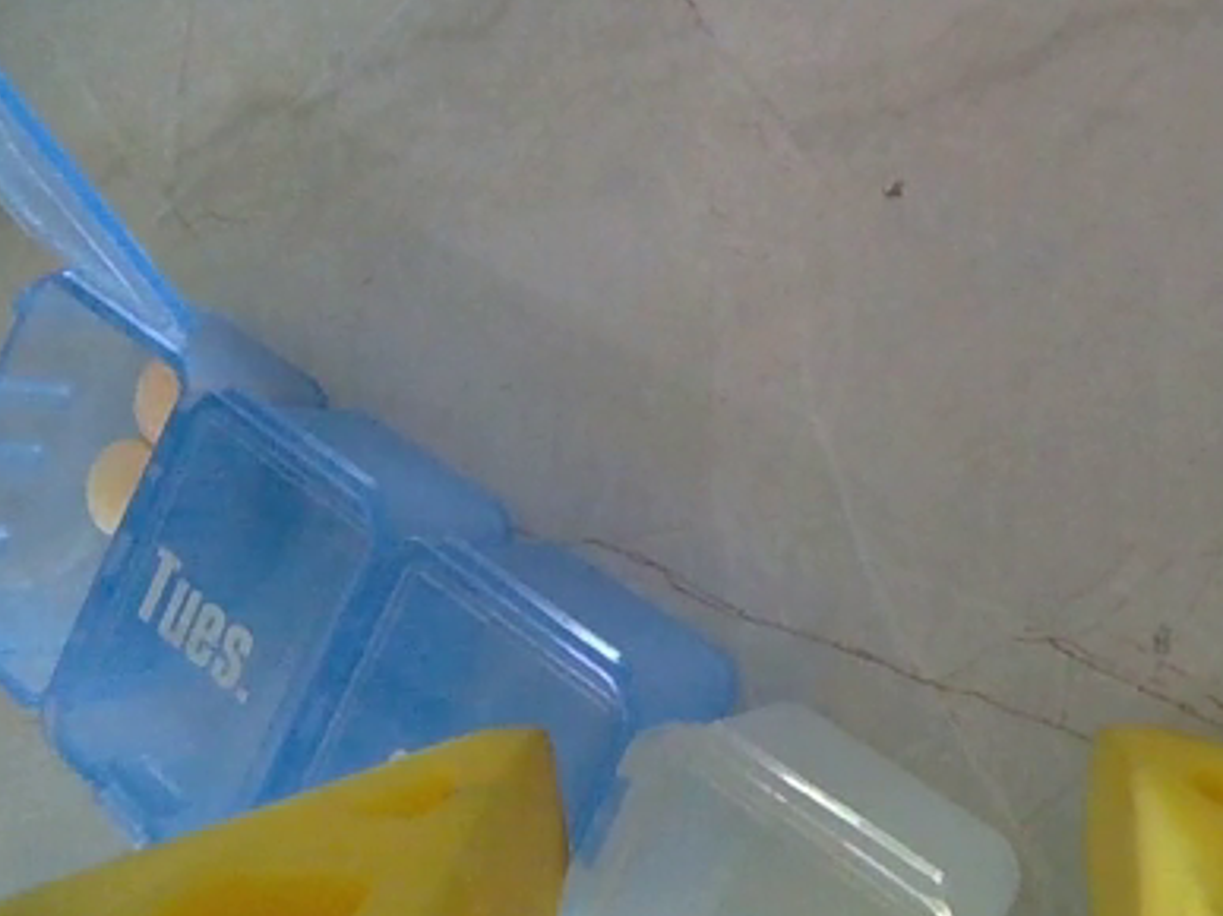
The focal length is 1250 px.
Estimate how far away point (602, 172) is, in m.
0.128
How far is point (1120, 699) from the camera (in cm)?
10.2
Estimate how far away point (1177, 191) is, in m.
0.105
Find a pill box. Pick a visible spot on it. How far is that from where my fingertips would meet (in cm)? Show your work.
Where the fingertips would meet: at (814, 797), depth ≈ 9.3 cm
Pill box: at (785, 911), depth ≈ 8.8 cm
Forward = object depth − fingertip depth = 8.8 − 9.3 = -0.5 cm
Right of the fingertips ≈ -0.2 cm
Down from the fingertips ≈ 0.6 cm
Straight-line distance = √(forward² + right² + down²) = √((-0.5)² + (-0.2)² + 0.6²) = 0.8 cm
